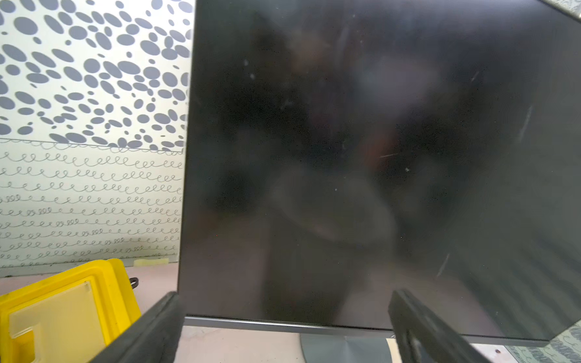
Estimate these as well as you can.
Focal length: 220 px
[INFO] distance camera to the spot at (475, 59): 15 centimeters.
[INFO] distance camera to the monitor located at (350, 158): 18 centimeters.
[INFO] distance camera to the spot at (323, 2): 13 centimeters.
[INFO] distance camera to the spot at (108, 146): 37 centimeters.
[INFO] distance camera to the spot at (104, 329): 25 centimeters.
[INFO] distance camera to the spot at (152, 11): 30 centimeters.
